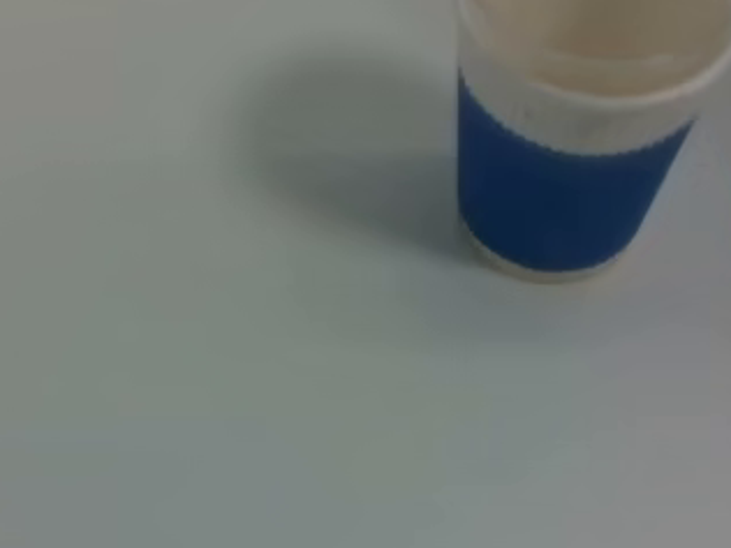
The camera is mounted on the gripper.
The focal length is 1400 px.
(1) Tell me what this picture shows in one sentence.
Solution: The picture shows a white cup with a blue band on an otherwise bare, light grey surface.
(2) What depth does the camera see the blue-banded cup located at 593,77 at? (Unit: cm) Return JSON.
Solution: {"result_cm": 33.8}
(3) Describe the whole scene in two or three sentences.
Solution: A white cup with a wide blue band stands near the upper right of a plain, pale grey surface, with its rim partly cut off by the edge of the photo. A soft shadow falls to the left of it. The rest of the surface is empty, and the image is somewhat blurry.
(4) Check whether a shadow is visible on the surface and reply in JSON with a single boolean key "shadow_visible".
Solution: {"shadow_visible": true}
